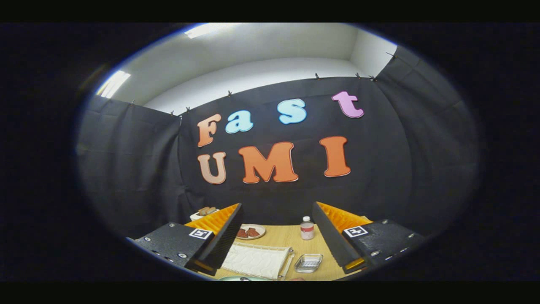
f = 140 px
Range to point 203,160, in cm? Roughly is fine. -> Roughly 97 cm
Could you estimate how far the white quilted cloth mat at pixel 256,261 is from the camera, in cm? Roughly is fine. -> Roughly 43 cm
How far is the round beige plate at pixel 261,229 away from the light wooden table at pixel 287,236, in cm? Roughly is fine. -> Roughly 16 cm
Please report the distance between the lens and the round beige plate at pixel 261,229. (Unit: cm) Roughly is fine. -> Roughly 71 cm
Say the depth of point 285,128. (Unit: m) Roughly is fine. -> Roughly 0.84 m
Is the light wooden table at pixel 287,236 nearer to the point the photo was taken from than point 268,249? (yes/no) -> No
